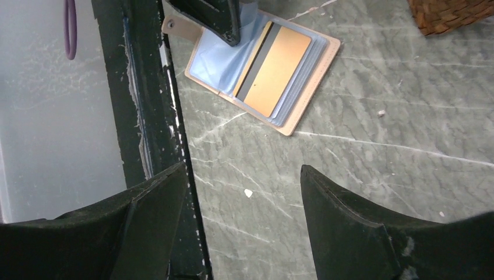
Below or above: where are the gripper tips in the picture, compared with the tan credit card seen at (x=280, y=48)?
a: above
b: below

b

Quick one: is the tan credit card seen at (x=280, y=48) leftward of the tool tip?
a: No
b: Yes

a

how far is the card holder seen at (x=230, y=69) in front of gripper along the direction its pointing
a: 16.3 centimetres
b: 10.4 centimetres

a

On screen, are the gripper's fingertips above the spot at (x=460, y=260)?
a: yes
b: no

a

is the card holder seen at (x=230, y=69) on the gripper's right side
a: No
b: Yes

a

